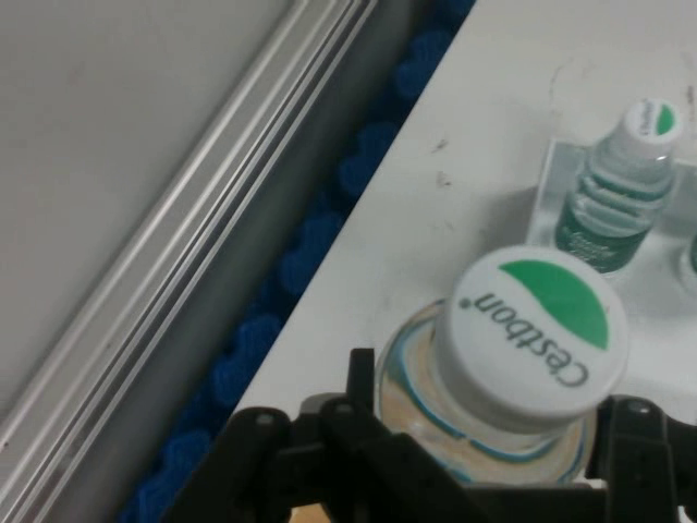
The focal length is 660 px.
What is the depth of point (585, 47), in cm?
61.3
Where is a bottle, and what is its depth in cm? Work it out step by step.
Location: (621, 193)
Edges: (586, 163), (666, 203)
Apparent size = √((666 - 586)² + (203 - 163)²) = 89 px
Real size ≈ 5.6 cm
Depth = focal length × real size / apparent size = 660 × 5.6 / 89 = 41.5 cm
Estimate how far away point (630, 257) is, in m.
0.475
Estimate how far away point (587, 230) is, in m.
0.444
